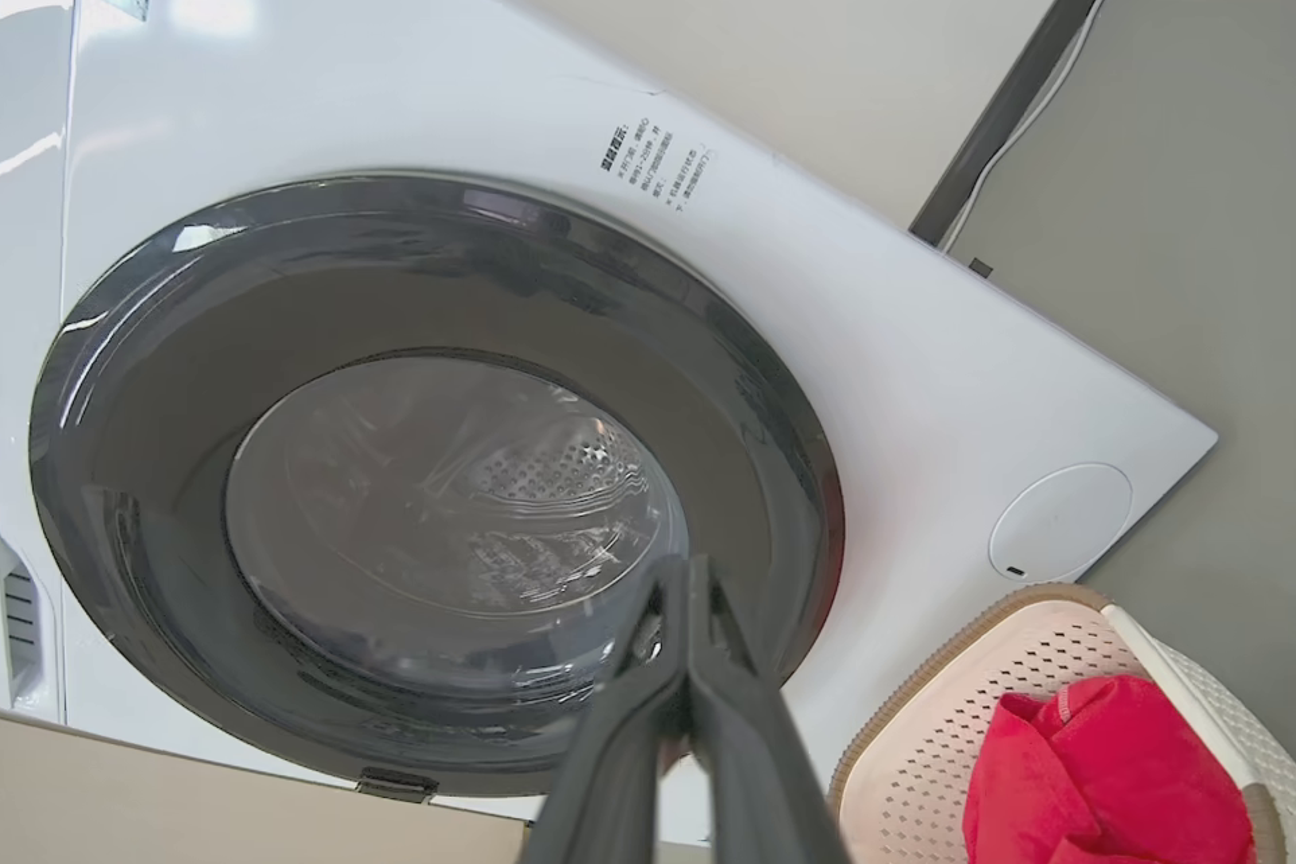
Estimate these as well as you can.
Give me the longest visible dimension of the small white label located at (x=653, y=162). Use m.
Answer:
Maybe 0.043 m.
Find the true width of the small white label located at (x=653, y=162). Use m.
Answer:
I'd say 0.028 m.
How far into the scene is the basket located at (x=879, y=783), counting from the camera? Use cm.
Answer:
I'd say 43.4 cm.
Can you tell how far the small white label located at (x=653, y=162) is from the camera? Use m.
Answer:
Roughly 0.285 m from the viewpoint.
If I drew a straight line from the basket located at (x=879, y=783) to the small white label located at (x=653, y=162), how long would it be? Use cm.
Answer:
It's about 40.1 cm.
